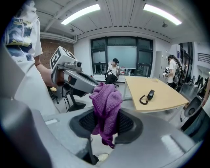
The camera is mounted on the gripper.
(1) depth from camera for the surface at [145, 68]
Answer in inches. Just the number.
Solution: 94.8
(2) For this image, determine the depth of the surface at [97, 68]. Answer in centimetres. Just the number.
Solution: 304.3
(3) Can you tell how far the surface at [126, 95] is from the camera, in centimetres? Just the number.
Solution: 165.5
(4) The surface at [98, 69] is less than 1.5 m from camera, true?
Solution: No
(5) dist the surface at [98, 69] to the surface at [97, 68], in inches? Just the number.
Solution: 1.2
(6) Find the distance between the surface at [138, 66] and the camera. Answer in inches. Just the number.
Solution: 95.0
